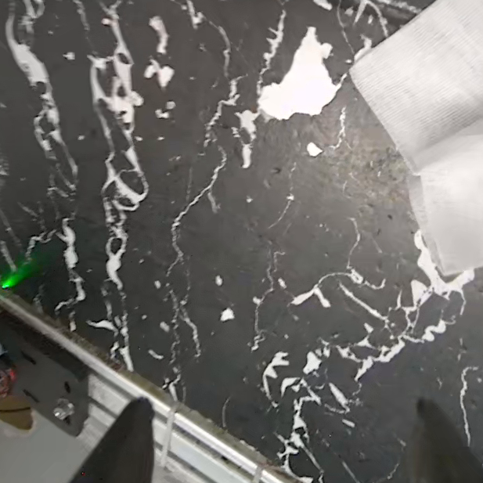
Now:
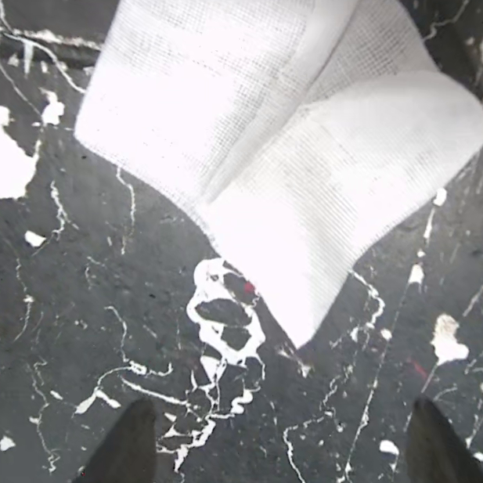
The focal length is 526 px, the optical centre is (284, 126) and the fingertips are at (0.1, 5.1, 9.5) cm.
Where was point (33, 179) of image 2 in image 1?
[329, 103]
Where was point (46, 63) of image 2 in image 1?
[372, 17]
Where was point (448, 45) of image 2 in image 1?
out of view
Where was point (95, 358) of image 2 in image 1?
[324, 259]
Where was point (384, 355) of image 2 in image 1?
out of view
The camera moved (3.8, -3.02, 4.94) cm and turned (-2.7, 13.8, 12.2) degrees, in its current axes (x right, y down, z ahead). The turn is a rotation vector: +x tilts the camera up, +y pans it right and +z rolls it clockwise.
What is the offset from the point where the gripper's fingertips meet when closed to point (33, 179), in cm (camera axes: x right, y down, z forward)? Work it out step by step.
Same point in image 1: (329, 103)
Lens distortion: small
Without the rotation = (329, 103) rotated by (2.7, -13.8, -12.2) degrees = (194, 82)
Disparity in x = 194 - 33 = 161 px
Pixels from centre = 194 - 284 = -90 px
Depth = (focal length * move right - pixels from centre * move ahead) / disparity = (526 * 3.8 - (-90) * 4.94) / 161 = (1998.8 - (-444.6)) / 161 = 2443.4 / 161 = 15.2 cm
Right of the camera = (x - centre x) * depth / focal length = (33 - 284) * 15.2 / 526 = -7.3 cm
Down from the camera = (y - centre y) * depth / focal length = (179 - 126) * 15.2 / 526 = 1.5 cm
Offset = (right, down, depth) - fingertips = (-7.3, 1.5, 15.2) - (0.1, 5.1, 9.5) = (-7.4, -3.6, 5.7) cm
Would the fingertips close on that exact spot? no
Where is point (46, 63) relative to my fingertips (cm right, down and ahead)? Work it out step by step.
Same point in image 1: (372, 17)
Lens distortion: small
Without the rotation = (372, 17) rotated by (2.7, -13.8, -12.2) degrees = (218, -11)
Disparity in x = 218 - 46 = 172 px
Pixels from centre = 218 - 284 = -66 px
Depth = (focal length * move right - pixels from centre * move ahead) / disparity = (526 * 3.8 - (-66) * 4.94) / 172 = (1998.8 - (-326.04)) / 172 = 2324.84 / 172 = 13.5 cm
Right of the camera = (x - centre x) * depth / focal length = (46 - 284) * 13.5 / 526 = -6.1 cm
Down from the camera = (y - centre y) * depth / focal length = (63 - 126) * 13.5 / 526 = -1.6 cm
Offset = (right, down, depth) - fingertips = (-6.1, -1.6, 13.5) - (0.1, 5.1, 9.5) = (-6.2, -6.7, 4.0) cm
Would the fingertips close on that exact spot? no
